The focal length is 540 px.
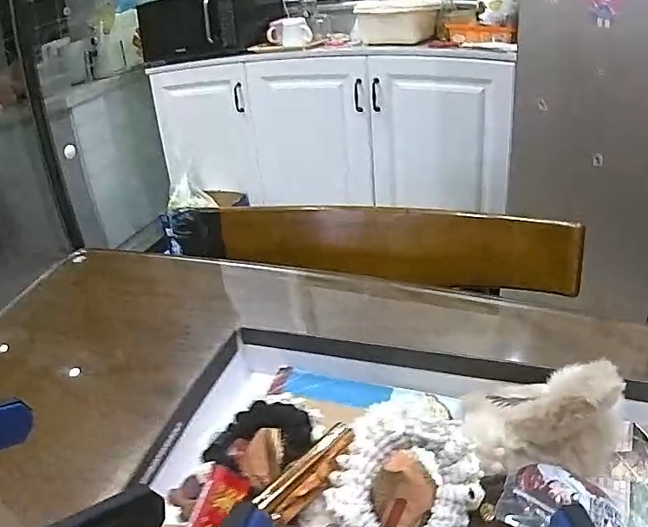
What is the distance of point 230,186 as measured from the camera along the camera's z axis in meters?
2.009

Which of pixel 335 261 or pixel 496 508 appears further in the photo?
pixel 335 261

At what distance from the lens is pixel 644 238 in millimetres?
1048

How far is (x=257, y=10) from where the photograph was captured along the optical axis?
176.0cm

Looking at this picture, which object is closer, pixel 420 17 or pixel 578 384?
pixel 578 384

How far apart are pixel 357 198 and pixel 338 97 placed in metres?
0.358

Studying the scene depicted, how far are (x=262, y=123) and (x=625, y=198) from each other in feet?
3.982

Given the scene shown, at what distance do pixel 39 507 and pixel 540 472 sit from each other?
314mm

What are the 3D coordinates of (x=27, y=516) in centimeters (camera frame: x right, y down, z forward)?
(-20.9, 15.5, 29.1)

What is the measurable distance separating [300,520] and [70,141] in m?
2.012

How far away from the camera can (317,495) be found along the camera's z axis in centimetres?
22.0

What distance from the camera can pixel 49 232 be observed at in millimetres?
1863

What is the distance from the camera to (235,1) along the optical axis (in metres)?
1.655

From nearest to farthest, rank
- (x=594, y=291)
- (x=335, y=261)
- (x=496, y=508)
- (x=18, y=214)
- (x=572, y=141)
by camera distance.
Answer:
(x=496, y=508)
(x=335, y=261)
(x=572, y=141)
(x=594, y=291)
(x=18, y=214)

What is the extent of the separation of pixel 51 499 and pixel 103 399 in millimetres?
95

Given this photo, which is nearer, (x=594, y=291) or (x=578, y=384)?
(x=578, y=384)

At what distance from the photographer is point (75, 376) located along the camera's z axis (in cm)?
41.2

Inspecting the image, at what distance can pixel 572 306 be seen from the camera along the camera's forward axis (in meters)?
1.217

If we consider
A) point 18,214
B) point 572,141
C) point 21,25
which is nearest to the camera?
point 572,141

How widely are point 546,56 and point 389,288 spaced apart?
2.592 feet

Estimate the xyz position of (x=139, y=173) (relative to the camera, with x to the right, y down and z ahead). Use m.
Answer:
(-0.806, -0.413, 2.214)

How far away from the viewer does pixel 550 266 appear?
0.474 metres

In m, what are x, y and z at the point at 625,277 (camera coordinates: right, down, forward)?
(0.701, 0.010, 1.113)
